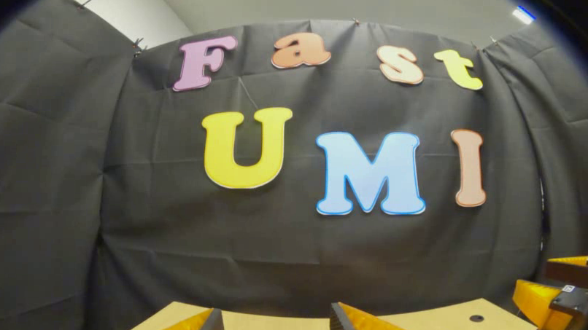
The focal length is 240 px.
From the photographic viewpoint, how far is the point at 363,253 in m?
0.671

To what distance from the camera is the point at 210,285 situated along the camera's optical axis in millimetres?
673

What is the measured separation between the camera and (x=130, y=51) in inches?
39.74

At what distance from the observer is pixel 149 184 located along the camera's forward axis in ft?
2.614

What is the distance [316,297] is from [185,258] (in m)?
0.489

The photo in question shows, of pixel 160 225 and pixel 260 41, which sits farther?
pixel 260 41

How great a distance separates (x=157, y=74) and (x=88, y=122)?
0.428 metres

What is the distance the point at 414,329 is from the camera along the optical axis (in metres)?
0.452

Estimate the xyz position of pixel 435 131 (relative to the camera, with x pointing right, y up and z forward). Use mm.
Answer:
(518, 163, 744)

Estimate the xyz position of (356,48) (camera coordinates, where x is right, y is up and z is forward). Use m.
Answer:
(0.272, 0.579, 0.863)

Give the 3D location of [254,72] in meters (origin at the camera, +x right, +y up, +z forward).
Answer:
(-0.147, 0.436, 0.879)

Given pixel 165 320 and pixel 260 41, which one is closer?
pixel 165 320

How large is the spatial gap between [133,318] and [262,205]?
2.856ft

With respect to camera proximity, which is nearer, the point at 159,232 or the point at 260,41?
the point at 159,232

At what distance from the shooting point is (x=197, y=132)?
843 millimetres

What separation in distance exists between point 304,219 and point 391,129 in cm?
46.8

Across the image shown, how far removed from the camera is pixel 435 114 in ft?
2.494

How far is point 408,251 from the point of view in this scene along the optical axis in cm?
65.4

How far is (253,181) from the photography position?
77.1cm

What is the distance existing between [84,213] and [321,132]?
1.058 m

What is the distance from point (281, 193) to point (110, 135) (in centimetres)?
89.2
